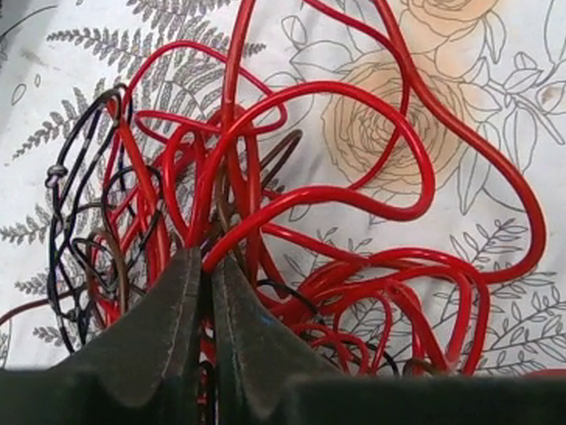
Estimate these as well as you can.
farther from viewpoint the point at <62, 235> vs the point at <493, 212>: The point at <62, 235>
depth reading for the point at <518, 224>: 0.17 meters
camera depth of the point at <100, 148>: 0.20 meters
